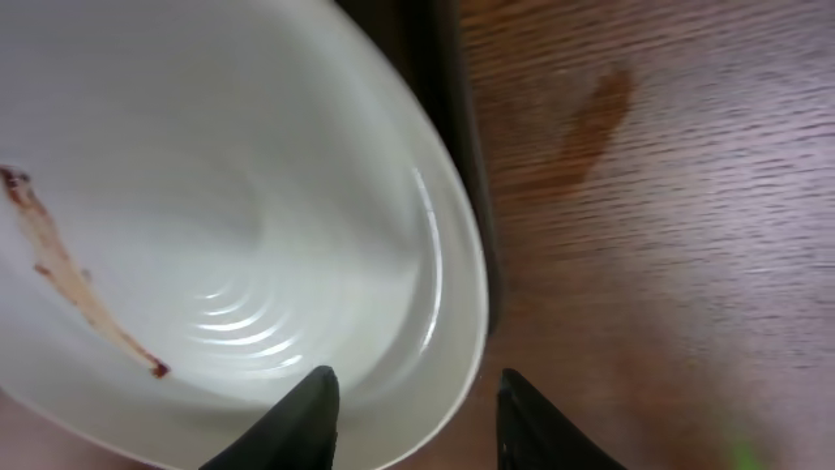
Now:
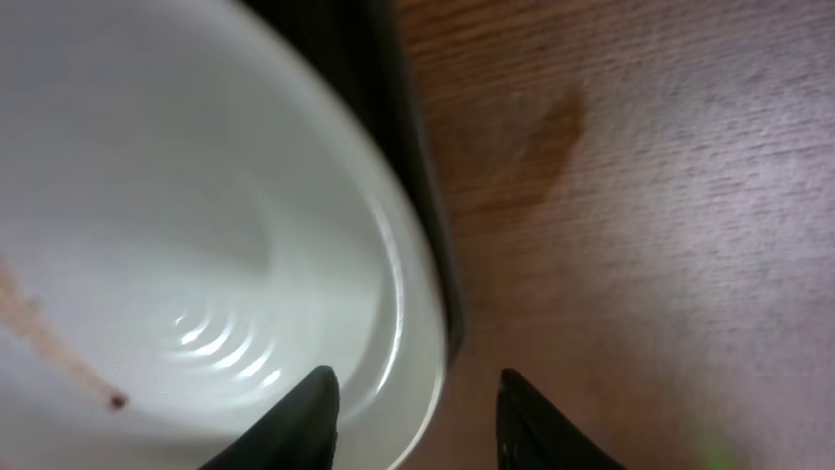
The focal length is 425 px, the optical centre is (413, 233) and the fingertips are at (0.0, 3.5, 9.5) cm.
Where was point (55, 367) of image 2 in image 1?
[105, 335]
